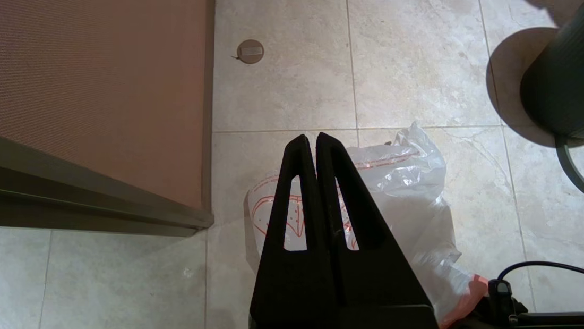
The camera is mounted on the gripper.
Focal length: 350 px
Question: Distance from the spot at column 101, row 47 to the spot at column 141, row 202, in mm? Leave out the unit.
Answer: 139

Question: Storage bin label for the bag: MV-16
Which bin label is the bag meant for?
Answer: The bag is meant for the bin labelled MV-16.

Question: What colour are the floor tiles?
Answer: Beige.

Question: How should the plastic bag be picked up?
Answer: Gently pinch a loose fold.

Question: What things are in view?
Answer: A white plastic bag with red print, a small round object, a dark rounded object, a brown panel with a frame, a black cable and a tiled floor are in view, along with the black gripper.

Question: I'd like to know the distance between the spot at column 278, row 7 and the spot located at column 409, row 188. In mm, please. Leave out the unit.
Answer: 492

